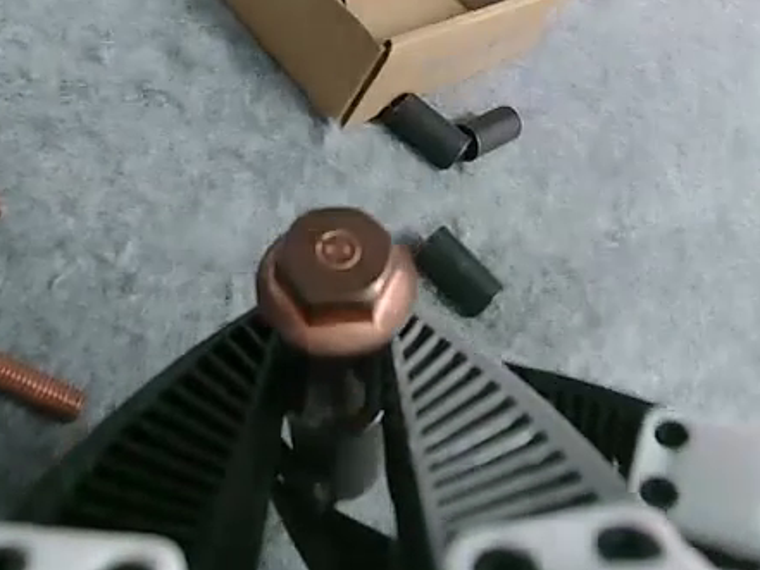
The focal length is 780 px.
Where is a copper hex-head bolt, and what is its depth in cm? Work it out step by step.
Pixel: (335, 279)
Opposite edges: (283, 236), (391, 337)
Size in pixels = √((391 - 283)² + (337 - 236)²) = 148 px
Actual size ≈ 2.1 cm
Distance = focal length × actual size / size in pixels = 780 × 2.1 / 148 = 11.1 cm
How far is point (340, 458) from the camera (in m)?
0.137
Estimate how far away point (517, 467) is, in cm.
8.7
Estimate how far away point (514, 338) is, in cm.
30.0
